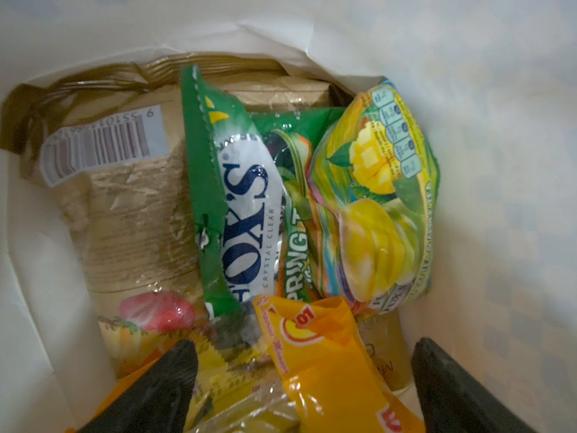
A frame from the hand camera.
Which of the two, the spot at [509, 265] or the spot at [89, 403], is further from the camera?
the spot at [89, 403]

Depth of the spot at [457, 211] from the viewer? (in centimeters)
11.8cm

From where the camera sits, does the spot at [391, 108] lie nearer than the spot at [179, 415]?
no

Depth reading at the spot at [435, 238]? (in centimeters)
13.7cm

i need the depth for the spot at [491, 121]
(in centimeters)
8.8cm

